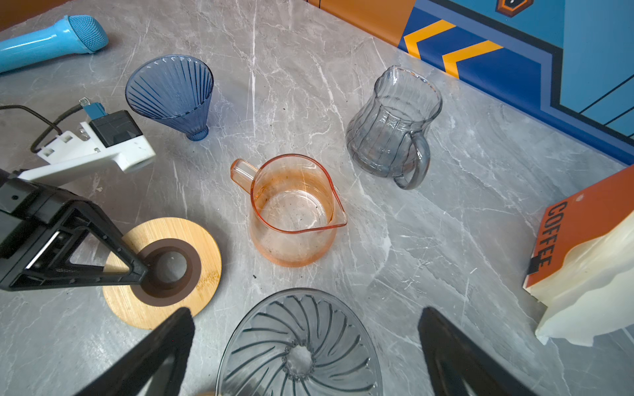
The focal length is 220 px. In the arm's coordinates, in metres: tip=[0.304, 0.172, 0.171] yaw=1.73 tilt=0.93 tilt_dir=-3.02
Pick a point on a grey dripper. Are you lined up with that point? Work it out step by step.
Grey dripper: pixel (298, 342)
Spot straight below the gripper: (301, 315)
Error right in the image ≈ -0.002 m
Error up in the image ≈ -0.023 m
Image right, in the arm's axes = (cos(yaw), sin(yaw)) = (cos(1.73), sin(1.73)) = (-0.159, 0.987)
Image up, in the arm's axes = (-sin(yaw), cos(yaw)) = (-0.987, -0.159)
Move = error right · image right + error up · image up = -0.002 · (-0.159, 0.987) + (-0.023) · (-0.987, -0.159) = (0.023, 0.002) m
Target = tip + move = (0.304, 0.172) + (0.023, 0.002) = (0.327, 0.174) m
Length of the move = √(0.023² + 0.002²) = 0.023 m
Lined up (within 0.02 m)? 0.023 ≥ 0.02, so no
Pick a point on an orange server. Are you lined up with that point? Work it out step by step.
Orange server: pixel (295, 212)
Spot straight below the gripper: (301, 315)
Error right in the image ≈ -0.008 m
Error up in the image ≈ 0.109 m
Image right, in the arm's axes = (cos(yaw), sin(yaw)) = (cos(1.73), sin(1.73)) = (-0.159, 0.987)
Image up, in the arm's axes = (-sin(yaw), cos(yaw)) = (-0.987, -0.159)
Move = error right · image right + error up · image up = -0.008 · (-0.159, 0.987) + 0.109 · (-0.987, -0.159) = (-0.106, -0.025) m
Target = tip + move = (0.304, 0.172) + (-0.106, -0.025) = (0.198, 0.147) m
Length of the move = √((-0.106)² + (-0.025)²) = 0.109 m
Lined up (within 0.02 m)? 0.109 ≥ 0.02, so no
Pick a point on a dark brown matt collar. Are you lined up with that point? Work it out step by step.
Dark brown matt collar: pixel (193, 271)
Spot straight below the gripper: (301, 315)
Error right in the image ≈ -0.110 m
Error up in the image ≈ 0.038 m
Image right, in the arm's axes = (cos(yaw), sin(yaw)) = (cos(1.73), sin(1.73)) = (-0.159, 0.987)
Image up, in the arm's axes = (-sin(yaw), cos(yaw)) = (-0.987, -0.159)
Move = error right · image right + error up · image up = -0.110 · (-0.159, 0.987) + 0.038 · (-0.987, -0.159) = (-0.020, -0.115) m
Target = tip + move = (0.304, 0.172) + (-0.020, -0.115) = (0.284, 0.057) m
Length of the move = √((-0.020)² + (-0.115)²) = 0.117 m
Lined up (within 0.02 m)? 0.117 ≥ 0.02, so no
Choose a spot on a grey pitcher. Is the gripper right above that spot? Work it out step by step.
Grey pitcher: pixel (387, 130)
Spot straight below the gripper: (301, 315)
Error right in the image ≈ 0.097 m
Error up in the image ≈ 0.173 m
Image right, in the arm's axes = (cos(yaw), sin(yaw)) = (cos(1.73), sin(1.73)) = (-0.159, 0.987)
Image up, in the arm's axes = (-sin(yaw), cos(yaw)) = (-0.987, -0.159)
Move = error right · image right + error up · image up = 0.097 · (-0.159, 0.987) + 0.173 · (-0.987, -0.159) = (-0.186, 0.068) m
Target = tip + move = (0.304, 0.172) + (-0.186, 0.068) = (0.118, 0.240) m
Length of the move = √((-0.186)² + 0.068²) = 0.198 m
Lined up (within 0.02 m)? 0.198 ≥ 0.02, so no
